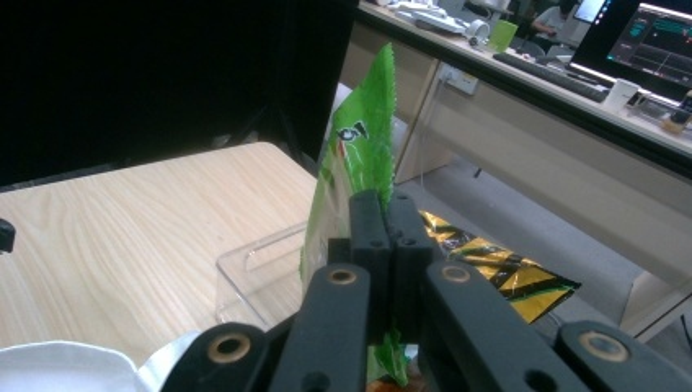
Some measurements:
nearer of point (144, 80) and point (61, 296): point (61, 296)
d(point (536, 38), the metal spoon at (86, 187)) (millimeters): No metal spoon in view.
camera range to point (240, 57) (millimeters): 1324
